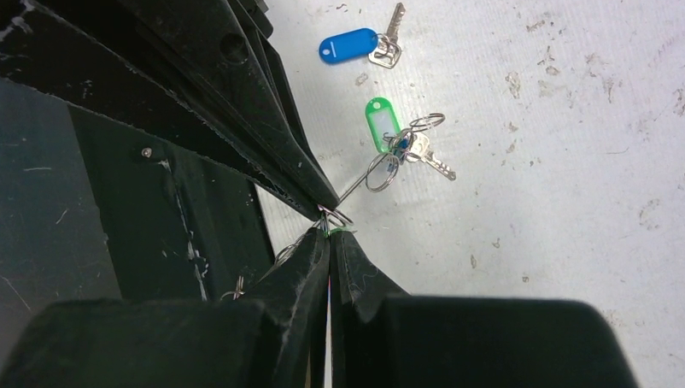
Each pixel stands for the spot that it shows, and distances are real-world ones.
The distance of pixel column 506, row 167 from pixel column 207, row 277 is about 26.4 centimetres.
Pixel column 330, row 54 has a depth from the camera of 30.0 centimetres.
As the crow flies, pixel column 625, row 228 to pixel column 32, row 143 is 50.3 centimetres.
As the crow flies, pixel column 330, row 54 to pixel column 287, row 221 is 14.1 centimetres.
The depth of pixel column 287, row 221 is 30.7 centimetres.
